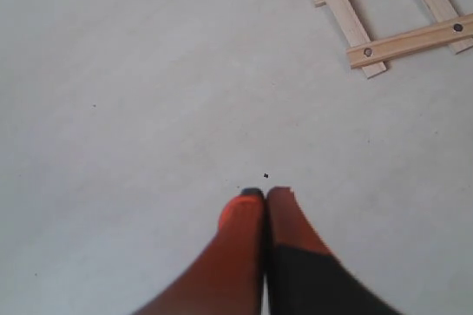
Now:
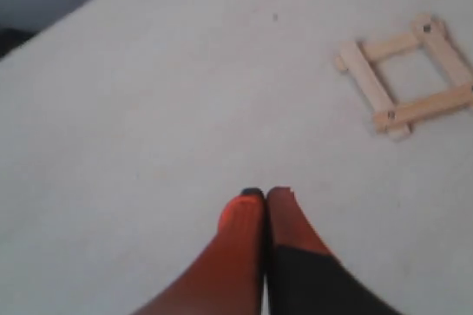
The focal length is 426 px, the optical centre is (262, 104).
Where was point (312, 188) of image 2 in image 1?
[281, 128]
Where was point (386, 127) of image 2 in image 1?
[361, 64]
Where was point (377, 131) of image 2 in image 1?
[352, 67]
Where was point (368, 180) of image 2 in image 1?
[339, 120]
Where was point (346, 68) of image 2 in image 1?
[322, 1]
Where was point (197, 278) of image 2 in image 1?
on the gripper
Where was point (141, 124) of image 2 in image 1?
[98, 55]
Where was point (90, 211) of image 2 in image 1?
[43, 147]
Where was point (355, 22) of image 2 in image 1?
out of view
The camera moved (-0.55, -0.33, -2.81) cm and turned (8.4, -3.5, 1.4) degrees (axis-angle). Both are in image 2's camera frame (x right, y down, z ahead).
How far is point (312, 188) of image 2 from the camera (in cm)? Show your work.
In image 1: (281, 128)
Lens distortion: small
Corrected for the turn = (281, 128) rotated by (-8.4, 3.5, -1.4) degrees = (309, 191)
Shift in x = 309 − 312 = -3 px, too small to triangulate
Depth by eye ≈ 39.3 cm
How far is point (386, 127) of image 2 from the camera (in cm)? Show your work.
In image 1: (361, 64)
Lens distortion: small
Corrected for the turn = (361, 64) rotated by (-8.4, 3.5, -1.4) degrees = (388, 124)
Shift in y = 124 − 127 = -3 px, too small to triangulate
Depth by eye ≈ 40.0 cm
